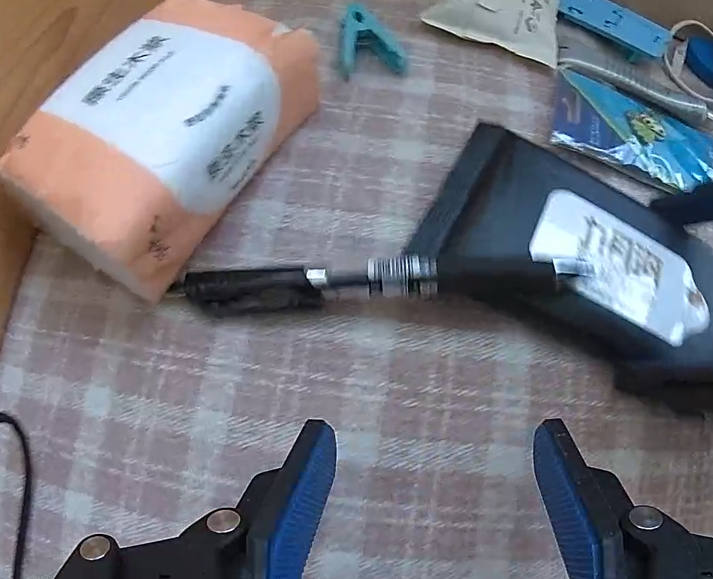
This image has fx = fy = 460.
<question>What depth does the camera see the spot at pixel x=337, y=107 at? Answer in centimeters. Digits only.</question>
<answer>20.2</answer>
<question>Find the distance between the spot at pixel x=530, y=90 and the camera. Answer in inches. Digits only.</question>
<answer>8.3</answer>
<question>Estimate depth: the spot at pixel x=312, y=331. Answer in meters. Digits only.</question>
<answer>0.162</answer>
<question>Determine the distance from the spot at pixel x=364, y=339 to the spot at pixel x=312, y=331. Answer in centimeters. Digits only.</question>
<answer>1.8</answer>
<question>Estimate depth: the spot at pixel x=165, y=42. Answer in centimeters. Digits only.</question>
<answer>15.4</answer>
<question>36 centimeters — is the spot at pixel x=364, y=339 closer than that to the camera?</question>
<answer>yes</answer>
